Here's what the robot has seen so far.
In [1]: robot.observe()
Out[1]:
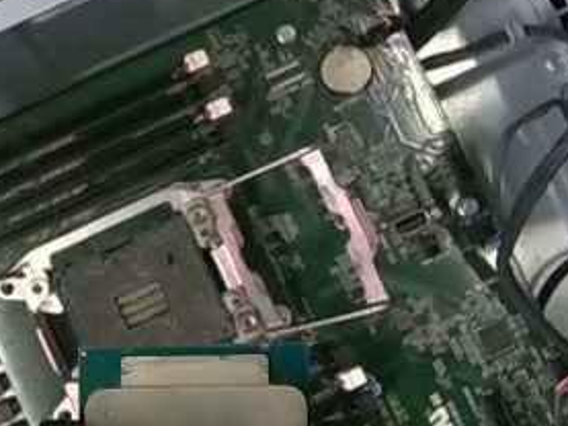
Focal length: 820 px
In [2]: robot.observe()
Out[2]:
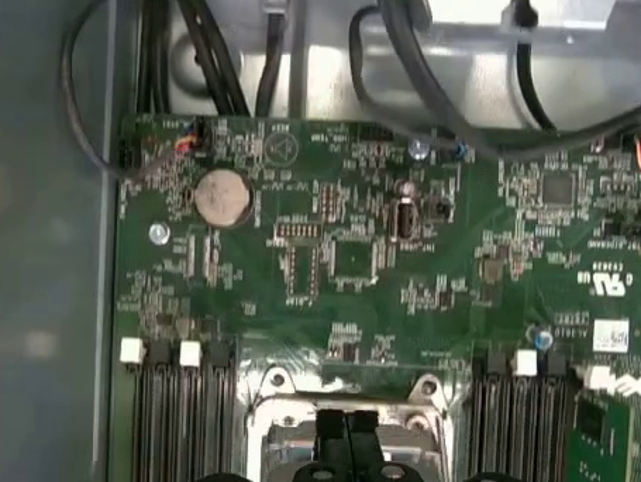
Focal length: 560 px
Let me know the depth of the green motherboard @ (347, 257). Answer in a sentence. I'd estimate 20.7 cm.
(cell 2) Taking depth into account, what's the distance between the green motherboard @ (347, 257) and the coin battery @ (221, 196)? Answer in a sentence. My estimate is 5.1 cm.
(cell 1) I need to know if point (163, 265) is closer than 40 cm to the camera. yes
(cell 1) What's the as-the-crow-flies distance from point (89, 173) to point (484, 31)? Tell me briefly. Straight line: 18.0 cm.
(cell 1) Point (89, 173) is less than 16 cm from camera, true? no
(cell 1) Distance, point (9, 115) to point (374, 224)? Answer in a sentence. It comes to 15.3 cm.
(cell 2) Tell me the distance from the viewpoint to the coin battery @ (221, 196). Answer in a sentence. The camera is 20.0 cm from the coin battery @ (221, 196).
